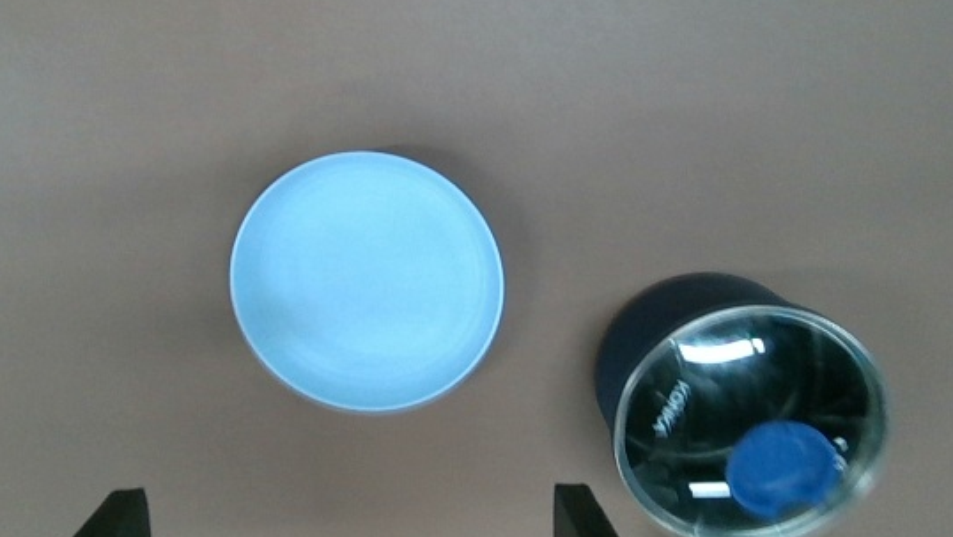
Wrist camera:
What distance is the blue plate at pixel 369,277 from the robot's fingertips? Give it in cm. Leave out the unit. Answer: 35.8
